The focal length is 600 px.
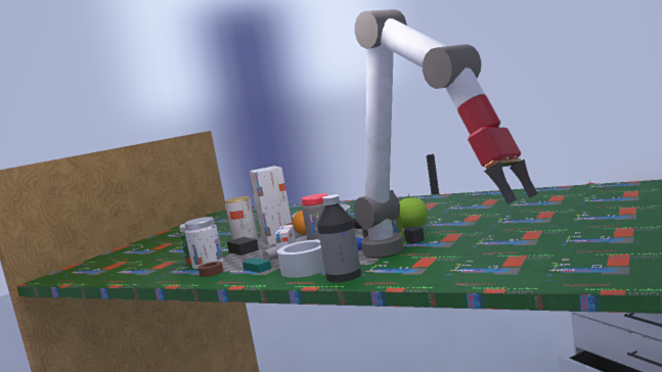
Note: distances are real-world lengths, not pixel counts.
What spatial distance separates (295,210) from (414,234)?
28.75 inches

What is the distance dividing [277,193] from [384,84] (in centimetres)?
48.5

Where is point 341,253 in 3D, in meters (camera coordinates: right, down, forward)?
(0.019, 0.125, 1.094)

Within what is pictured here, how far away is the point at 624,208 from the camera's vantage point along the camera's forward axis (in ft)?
4.210

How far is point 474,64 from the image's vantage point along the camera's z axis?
0.976 m

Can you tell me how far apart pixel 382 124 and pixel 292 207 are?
2.941ft

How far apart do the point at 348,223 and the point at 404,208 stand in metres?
0.326

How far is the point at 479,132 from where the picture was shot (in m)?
0.917

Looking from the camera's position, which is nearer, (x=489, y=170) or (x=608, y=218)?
(x=489, y=170)

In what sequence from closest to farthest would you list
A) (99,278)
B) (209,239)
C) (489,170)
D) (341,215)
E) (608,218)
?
(489,170), (341,215), (608,218), (209,239), (99,278)

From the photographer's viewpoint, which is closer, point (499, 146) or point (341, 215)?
point (499, 146)

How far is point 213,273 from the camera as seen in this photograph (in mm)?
1300

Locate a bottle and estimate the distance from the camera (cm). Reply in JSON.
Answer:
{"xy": [338, 242], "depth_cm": 109.1}

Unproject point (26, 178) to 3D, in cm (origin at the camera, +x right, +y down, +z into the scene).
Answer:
(-78.2, -1.9, 156.8)

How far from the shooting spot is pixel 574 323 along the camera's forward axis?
2271 millimetres

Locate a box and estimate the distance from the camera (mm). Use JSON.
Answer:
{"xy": [243, 245], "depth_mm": 1441}

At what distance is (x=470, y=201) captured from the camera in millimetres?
1627

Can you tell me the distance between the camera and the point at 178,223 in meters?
2.020

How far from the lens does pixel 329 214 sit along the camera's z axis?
43.21 inches
